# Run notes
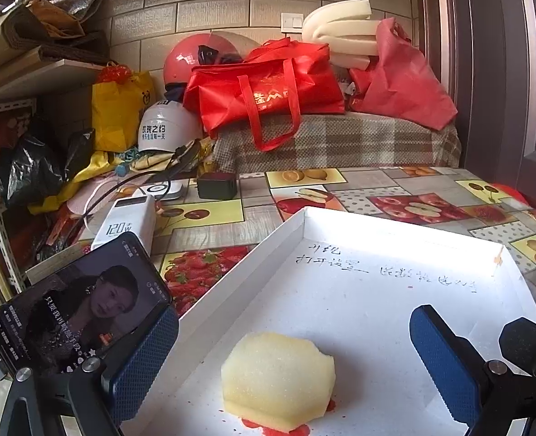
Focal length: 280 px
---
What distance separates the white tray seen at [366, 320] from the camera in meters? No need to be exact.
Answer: about 0.21 m
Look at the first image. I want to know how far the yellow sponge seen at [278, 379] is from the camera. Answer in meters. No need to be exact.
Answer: about 0.14 m
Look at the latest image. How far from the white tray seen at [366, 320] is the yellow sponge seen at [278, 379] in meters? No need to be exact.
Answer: about 0.11 m
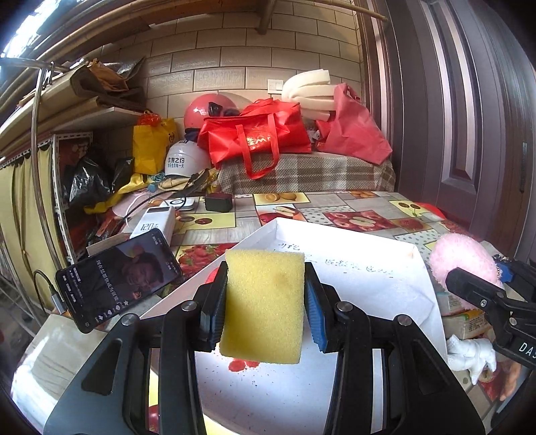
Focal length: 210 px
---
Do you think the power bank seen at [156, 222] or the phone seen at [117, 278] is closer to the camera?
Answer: the phone
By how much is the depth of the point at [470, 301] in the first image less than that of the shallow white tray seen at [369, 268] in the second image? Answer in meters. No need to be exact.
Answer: 0.07 m
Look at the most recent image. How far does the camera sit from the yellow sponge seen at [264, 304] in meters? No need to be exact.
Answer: about 0.10 m
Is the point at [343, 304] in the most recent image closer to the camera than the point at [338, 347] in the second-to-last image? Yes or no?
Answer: yes
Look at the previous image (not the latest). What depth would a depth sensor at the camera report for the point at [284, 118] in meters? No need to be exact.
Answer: about 0.67 m
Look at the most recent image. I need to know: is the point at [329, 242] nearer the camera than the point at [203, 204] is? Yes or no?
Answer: yes
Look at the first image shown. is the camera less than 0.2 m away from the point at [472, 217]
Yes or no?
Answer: no
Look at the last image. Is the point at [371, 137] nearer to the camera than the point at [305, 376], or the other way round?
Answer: the point at [305, 376]
